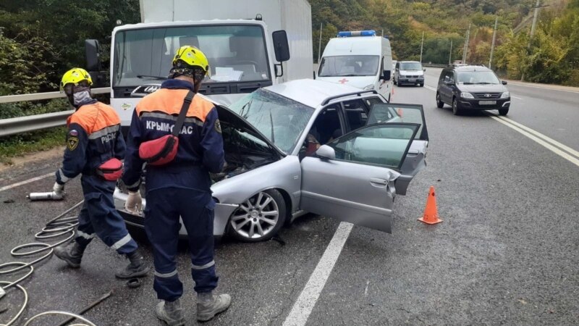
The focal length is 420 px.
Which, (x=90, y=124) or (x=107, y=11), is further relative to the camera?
(x=107, y=11)

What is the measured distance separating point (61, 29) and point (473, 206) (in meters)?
11.9

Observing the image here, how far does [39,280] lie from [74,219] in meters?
1.34

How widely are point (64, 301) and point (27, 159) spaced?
17.8 ft

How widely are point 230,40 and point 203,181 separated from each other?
162 inches

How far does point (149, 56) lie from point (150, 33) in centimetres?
36

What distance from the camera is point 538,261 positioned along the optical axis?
400 cm

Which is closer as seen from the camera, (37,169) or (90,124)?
(90,124)

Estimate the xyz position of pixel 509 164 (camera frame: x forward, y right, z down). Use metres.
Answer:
(7.68, 4.03, 0.02)

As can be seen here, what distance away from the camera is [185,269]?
3740 millimetres

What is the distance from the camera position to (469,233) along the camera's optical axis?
15.2 feet

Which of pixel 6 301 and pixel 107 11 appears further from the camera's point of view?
pixel 107 11

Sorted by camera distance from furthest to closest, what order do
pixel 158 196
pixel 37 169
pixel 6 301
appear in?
1. pixel 37 169
2. pixel 6 301
3. pixel 158 196

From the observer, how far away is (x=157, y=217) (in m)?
2.81

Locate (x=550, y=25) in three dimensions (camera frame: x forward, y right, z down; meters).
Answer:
(39.41, 24.51, -12.88)

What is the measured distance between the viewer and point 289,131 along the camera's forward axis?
4.86 metres

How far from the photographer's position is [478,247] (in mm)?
4301

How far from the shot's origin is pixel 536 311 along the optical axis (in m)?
3.20

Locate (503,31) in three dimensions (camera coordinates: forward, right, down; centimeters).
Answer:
(7594, 3871, -2377)

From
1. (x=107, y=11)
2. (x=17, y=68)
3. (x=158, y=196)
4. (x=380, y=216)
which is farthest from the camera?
(x=107, y=11)

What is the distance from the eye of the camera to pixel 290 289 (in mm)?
3467

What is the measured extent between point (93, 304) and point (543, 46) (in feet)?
143

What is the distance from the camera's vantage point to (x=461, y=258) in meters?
4.07
